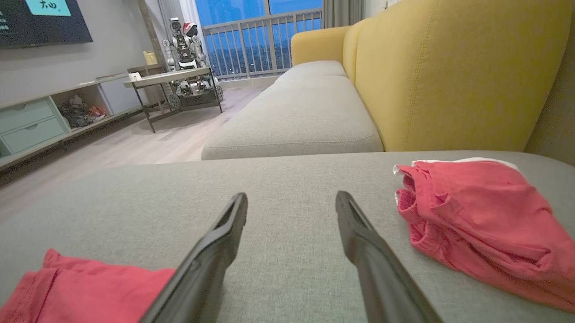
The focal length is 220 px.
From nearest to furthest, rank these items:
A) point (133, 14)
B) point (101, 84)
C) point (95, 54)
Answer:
1. point (101, 84)
2. point (95, 54)
3. point (133, 14)

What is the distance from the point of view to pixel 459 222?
0.185 metres

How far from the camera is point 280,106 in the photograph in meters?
0.867

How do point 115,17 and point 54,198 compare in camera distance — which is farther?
point 115,17

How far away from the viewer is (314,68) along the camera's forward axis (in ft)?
6.078

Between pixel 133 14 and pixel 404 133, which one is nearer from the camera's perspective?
pixel 404 133

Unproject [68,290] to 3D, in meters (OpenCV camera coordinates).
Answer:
(-0.205, 0.121, 0.197)

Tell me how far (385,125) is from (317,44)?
2093mm

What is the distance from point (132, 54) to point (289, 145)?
11.273 ft

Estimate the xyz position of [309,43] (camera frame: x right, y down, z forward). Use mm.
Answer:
(239, -1284, 2414)

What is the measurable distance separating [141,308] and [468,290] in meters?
0.280

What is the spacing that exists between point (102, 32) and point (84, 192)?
3.234 metres

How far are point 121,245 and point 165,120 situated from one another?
2.420 meters

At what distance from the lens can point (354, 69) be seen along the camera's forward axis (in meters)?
1.446

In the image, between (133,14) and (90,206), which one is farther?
(133,14)

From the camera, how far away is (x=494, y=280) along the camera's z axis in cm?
18.1

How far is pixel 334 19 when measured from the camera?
3.098m

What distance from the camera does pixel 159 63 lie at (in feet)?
9.337

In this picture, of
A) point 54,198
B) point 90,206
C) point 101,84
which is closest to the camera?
point 90,206

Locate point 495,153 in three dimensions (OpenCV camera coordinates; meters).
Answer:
(0.404, -0.014, 0.421)

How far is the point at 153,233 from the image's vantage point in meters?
0.295

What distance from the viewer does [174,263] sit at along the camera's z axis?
0.817 feet

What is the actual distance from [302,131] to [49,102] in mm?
2279
